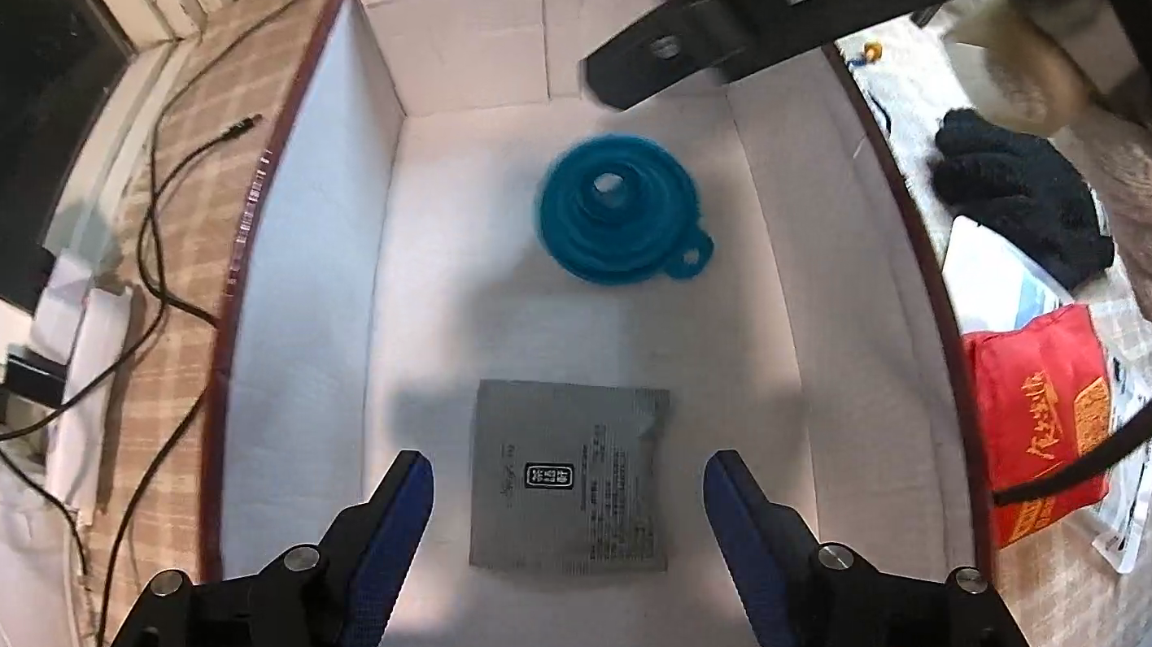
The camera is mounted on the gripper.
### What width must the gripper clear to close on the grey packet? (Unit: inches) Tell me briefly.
My estimate is 2.7 in.

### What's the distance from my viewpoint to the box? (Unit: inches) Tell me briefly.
Looks like 6.0 in.

